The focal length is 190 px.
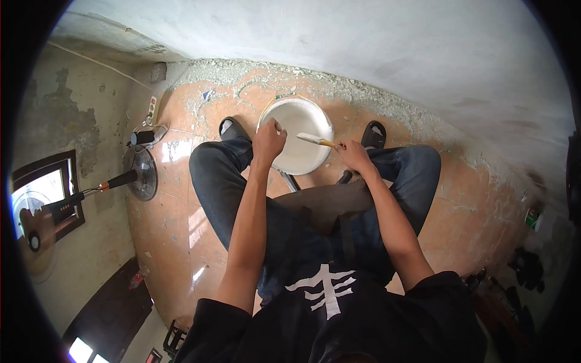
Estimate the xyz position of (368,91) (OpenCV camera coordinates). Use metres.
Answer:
(0.361, -0.438, 0.817)

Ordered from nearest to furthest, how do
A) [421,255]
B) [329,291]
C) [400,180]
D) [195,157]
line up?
1. [329,291]
2. [421,255]
3. [195,157]
4. [400,180]

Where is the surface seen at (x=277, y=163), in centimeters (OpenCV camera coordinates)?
(-7.9, -6.0, 74.0)

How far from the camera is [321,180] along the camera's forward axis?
3.069 feet

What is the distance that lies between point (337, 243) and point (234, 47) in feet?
2.726

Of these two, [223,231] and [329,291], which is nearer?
[329,291]

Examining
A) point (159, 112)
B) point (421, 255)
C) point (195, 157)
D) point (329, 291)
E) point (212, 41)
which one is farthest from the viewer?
point (159, 112)

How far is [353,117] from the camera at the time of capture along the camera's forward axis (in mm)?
858

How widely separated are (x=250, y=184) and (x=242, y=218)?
7.5cm

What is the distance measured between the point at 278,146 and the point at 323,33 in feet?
1.229

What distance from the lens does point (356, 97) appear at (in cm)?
83.3

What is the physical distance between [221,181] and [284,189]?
1.937 ft

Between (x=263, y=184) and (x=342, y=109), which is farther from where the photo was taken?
(x=342, y=109)

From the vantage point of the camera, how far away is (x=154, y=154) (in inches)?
35.72

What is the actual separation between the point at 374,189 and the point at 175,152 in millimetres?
1039

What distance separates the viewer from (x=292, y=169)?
0.722 metres

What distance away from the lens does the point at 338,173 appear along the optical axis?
0.934m

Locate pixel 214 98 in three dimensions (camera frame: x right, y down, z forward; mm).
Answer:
(-432, -415, 833)

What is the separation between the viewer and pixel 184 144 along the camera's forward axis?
89.6 cm

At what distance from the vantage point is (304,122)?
78.5 centimetres

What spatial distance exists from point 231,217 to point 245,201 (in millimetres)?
51

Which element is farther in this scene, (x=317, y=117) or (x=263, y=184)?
(x=317, y=117)

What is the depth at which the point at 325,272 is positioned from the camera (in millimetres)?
327
